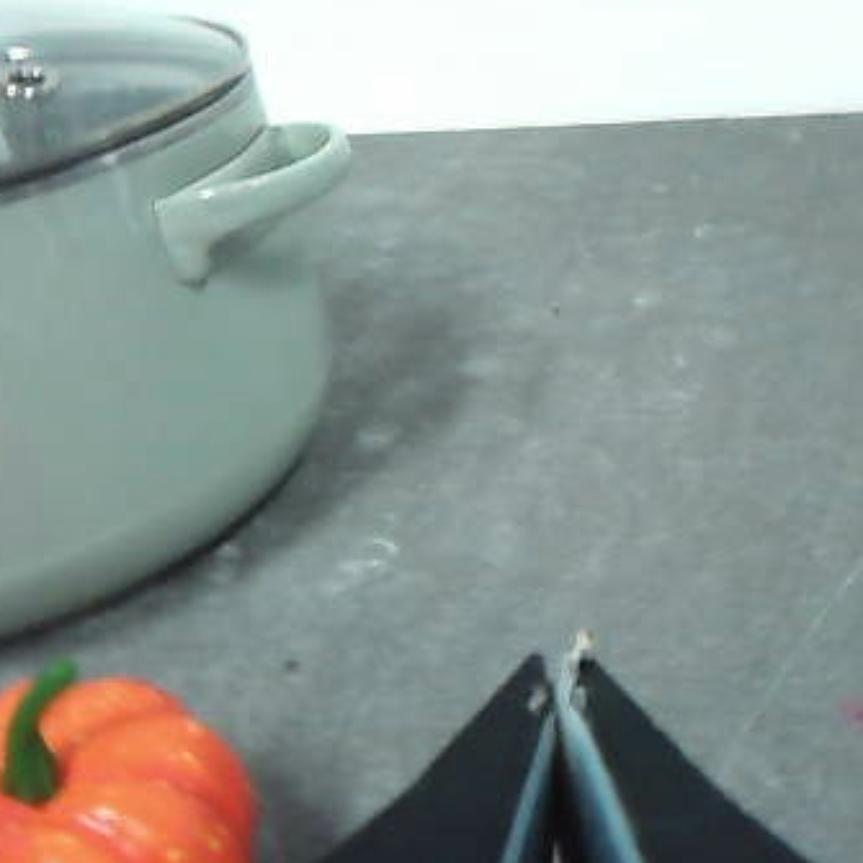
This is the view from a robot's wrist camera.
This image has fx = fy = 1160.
Does the orange pumpkin at 60,797 need to move down or up in the image so that it reaches the pot at 19,359?
(A) down
(B) up
Answer:
(B) up
which way from the orange pumpkin at 60,797 are the jaws in the image, right or left?
(A) right
(B) left
Answer:
(A) right
As pictured, is the pot at 19,359 to the right or the left of the gripper fingers?
(A) right
(B) left
Answer:
(B) left
